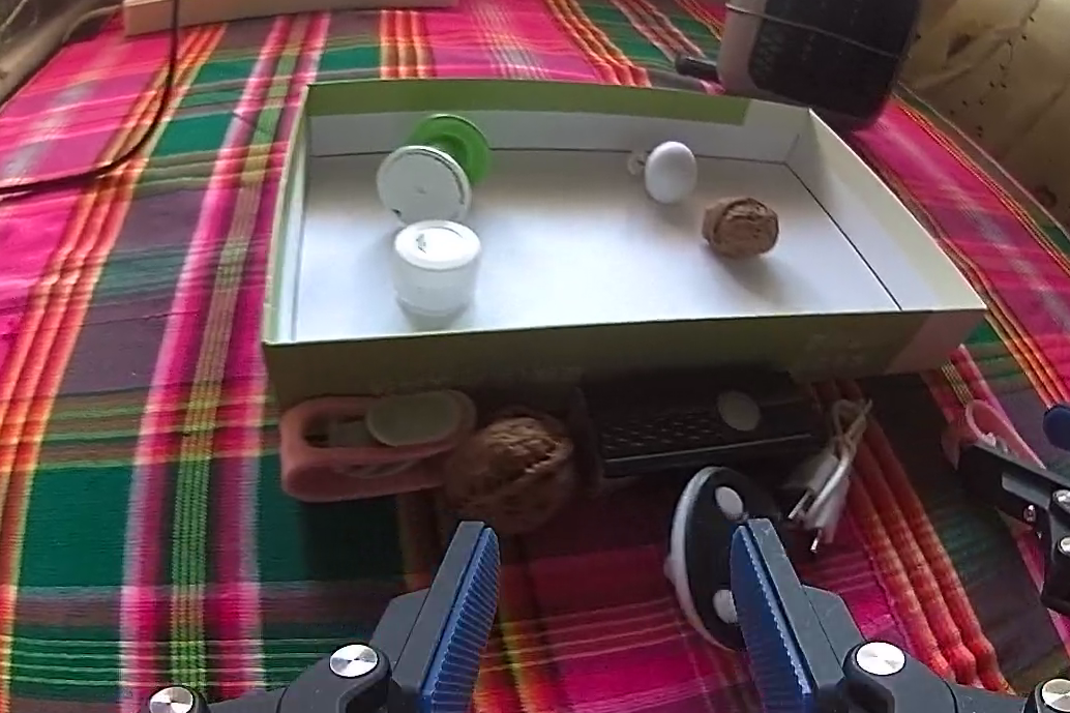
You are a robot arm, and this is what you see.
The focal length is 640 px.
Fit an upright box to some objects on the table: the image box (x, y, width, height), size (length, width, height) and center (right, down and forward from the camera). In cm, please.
pink plastic object: [279, 395, 197, 108], [4.7, 1.8, 2.1], [-3.9, 2.4, 15.2] cm

